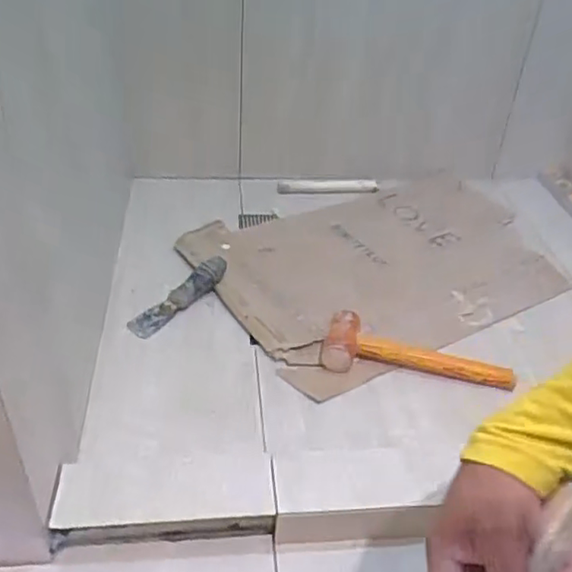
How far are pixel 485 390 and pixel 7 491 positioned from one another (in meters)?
0.636

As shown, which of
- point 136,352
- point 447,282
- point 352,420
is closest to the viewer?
point 352,420

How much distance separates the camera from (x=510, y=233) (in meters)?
1.274

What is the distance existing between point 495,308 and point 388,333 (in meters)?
0.215

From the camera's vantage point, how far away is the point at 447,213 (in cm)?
130.7

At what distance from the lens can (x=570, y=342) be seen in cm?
101.4

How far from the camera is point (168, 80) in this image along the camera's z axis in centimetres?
113.7

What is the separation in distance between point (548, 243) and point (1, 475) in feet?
3.512

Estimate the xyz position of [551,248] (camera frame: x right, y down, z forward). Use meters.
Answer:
(0.534, -0.075, 1.232)

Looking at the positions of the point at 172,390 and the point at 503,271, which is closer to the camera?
the point at 172,390

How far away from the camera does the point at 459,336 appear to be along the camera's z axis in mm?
1004

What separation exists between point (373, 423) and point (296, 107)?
57.2cm

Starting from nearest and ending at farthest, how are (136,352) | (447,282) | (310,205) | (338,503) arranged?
1. (338,503)
2. (136,352)
3. (447,282)
4. (310,205)

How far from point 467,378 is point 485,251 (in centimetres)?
39.3

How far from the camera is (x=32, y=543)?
63.6 centimetres

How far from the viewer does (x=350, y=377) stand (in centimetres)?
91.0

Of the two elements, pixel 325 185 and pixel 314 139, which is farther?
pixel 325 185

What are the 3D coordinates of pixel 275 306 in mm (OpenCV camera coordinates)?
(-18, 34, 1020)

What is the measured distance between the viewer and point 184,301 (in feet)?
3.308

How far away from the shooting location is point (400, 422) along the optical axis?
0.847m

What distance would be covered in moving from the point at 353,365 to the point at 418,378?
0.327 feet

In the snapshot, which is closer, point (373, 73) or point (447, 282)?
point (373, 73)

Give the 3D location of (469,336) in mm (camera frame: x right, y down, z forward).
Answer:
(300, 82, 1000)
